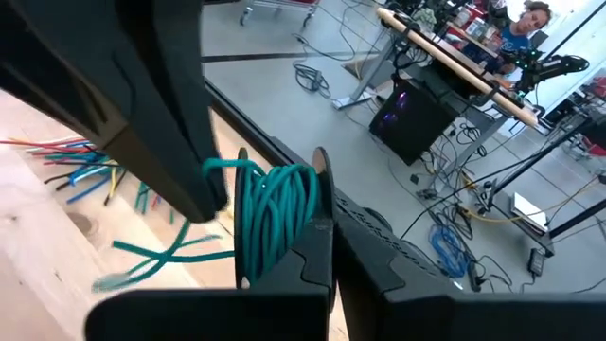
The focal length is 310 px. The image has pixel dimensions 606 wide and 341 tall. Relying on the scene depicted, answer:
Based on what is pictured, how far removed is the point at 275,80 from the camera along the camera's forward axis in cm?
235.8

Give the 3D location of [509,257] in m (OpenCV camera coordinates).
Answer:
(1.450, 0.601, 2.147)

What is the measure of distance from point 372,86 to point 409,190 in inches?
54.23

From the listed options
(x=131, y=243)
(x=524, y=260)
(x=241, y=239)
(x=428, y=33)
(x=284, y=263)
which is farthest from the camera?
(x=524, y=260)

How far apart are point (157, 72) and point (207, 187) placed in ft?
0.117

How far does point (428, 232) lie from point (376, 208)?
0.382 m

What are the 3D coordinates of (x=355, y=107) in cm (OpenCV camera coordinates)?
(44.9, -56.7, 269.9)

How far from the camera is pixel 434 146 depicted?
2624mm

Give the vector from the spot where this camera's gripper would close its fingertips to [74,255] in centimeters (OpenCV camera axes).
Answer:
(-18.9, 4.6, 12.7)

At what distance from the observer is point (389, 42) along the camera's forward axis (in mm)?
2299

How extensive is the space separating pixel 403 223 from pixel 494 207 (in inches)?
42.03

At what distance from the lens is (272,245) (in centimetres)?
10.1

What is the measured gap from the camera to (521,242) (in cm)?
239.3

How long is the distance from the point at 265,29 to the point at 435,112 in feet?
6.044

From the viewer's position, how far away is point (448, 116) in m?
2.149

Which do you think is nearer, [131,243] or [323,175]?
[323,175]

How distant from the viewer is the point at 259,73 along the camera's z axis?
2.331 meters

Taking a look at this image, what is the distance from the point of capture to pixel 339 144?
2.132 m

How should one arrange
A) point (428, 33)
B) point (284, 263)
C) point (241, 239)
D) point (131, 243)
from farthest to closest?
point (428, 33), point (131, 243), point (241, 239), point (284, 263)

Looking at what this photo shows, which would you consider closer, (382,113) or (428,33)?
(428,33)

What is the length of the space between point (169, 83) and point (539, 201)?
3.580m

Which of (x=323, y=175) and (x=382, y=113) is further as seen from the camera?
(x=382, y=113)

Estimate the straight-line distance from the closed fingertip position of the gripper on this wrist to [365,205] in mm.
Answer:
1720

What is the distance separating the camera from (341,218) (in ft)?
0.322

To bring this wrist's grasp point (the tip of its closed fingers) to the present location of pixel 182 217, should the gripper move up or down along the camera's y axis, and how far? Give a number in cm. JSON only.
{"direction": "down", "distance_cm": 2.6}

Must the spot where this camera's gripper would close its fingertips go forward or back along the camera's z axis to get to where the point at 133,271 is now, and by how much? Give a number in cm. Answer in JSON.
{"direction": "forward", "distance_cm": 13.9}

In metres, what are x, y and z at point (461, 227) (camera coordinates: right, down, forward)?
(1.084, 0.385, 2.107)
